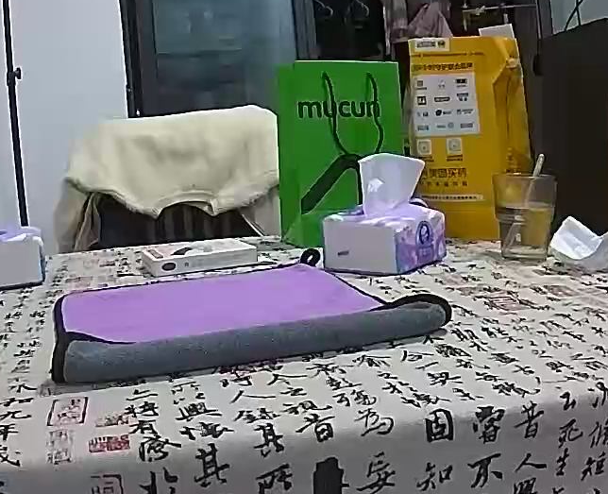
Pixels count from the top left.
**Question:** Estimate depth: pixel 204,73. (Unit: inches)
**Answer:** About 99.5 in.

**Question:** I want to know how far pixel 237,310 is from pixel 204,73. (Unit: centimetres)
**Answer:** About 204.2 cm.

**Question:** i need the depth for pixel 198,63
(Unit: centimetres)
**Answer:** About 251.9 cm.

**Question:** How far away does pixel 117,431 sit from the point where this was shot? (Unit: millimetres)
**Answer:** About 372 mm.

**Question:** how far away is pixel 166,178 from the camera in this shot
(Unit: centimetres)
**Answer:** About 181.0 cm.

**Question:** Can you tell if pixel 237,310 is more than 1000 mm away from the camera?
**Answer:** No.

